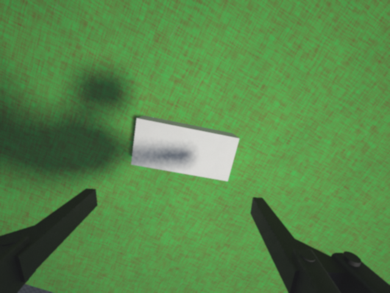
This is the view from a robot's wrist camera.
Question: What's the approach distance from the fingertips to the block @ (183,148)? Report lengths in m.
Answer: 0.104

